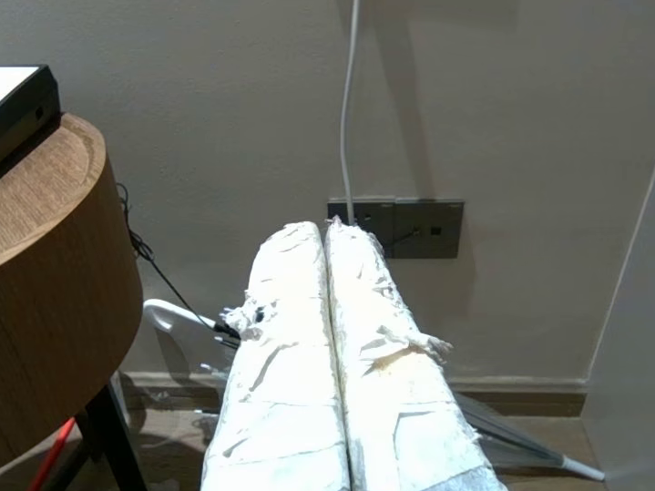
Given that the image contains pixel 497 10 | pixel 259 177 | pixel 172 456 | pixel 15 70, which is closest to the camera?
pixel 15 70

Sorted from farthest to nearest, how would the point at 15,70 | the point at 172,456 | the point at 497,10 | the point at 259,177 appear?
the point at 172,456 → the point at 259,177 → the point at 497,10 → the point at 15,70

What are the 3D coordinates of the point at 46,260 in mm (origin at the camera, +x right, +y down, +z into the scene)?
(-197, 10, 393)

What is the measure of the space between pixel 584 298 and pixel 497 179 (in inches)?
9.47

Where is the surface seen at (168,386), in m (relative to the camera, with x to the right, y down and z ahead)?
(-0.277, 0.246, 0.991)

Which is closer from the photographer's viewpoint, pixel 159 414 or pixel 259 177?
pixel 259 177

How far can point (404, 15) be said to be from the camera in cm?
66.0

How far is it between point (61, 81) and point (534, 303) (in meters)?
0.71

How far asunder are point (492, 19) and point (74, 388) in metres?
0.56

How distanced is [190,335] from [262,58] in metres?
0.46

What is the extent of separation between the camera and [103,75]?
700 millimetres

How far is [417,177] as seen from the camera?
76.6 centimetres

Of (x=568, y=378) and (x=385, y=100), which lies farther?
(x=568, y=378)

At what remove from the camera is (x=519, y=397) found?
0.97 meters

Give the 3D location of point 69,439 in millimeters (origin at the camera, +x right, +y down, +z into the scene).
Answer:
(-446, 336, 961)

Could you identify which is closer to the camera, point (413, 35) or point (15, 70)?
point (15, 70)

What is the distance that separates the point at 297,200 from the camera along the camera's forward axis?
31.11 inches

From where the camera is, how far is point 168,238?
826 mm

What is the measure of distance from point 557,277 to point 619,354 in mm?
137

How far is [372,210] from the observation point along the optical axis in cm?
79.1

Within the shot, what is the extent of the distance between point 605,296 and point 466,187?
10.80 inches

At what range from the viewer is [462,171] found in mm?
761

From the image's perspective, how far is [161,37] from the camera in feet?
2.21
